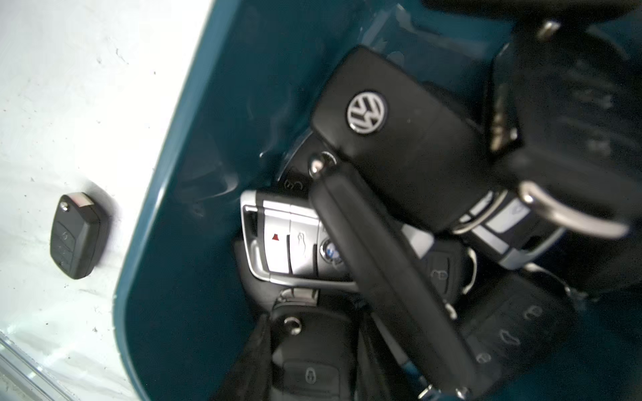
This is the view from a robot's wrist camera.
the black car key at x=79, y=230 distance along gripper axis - 66 mm
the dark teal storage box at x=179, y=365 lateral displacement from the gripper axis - 60 mm to the left
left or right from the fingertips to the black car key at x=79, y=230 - left
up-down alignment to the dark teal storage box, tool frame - 19 mm down
